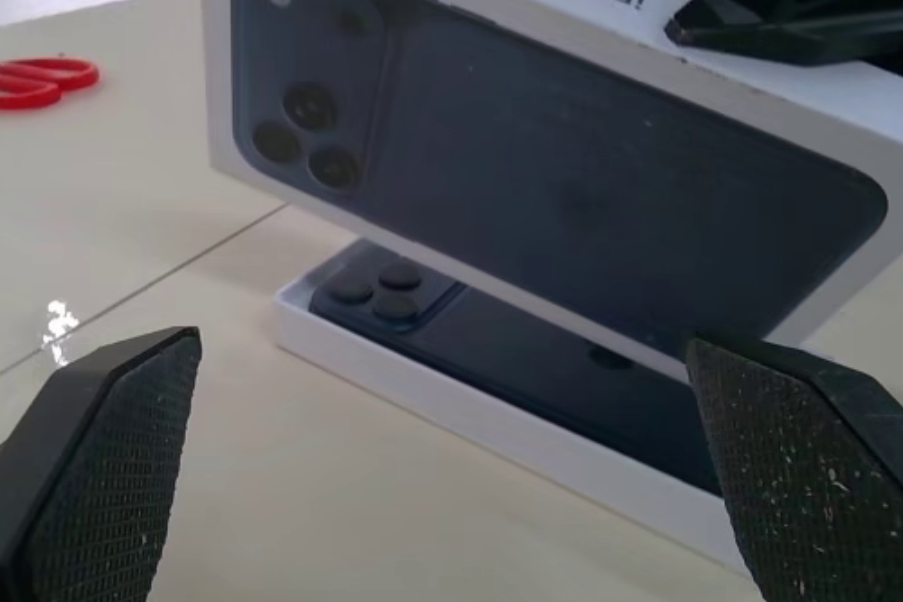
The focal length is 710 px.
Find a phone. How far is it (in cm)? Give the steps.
Location: (624, 202)
Endpoints: (234, 46), (817, 285)
Span in the image = sqrt((817 - 234)^2 + (285 - 46)^2) = 630 px
Real span ≈ 15.1 cm
Distance from the camera = focal length * real span / span in the image = 710 * 15.1 / 630 = 17.0 cm
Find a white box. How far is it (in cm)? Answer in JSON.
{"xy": [649, 498], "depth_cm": 19.7}
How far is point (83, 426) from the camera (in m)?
0.067
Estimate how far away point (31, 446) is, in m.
0.065
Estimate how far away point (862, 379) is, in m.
0.075
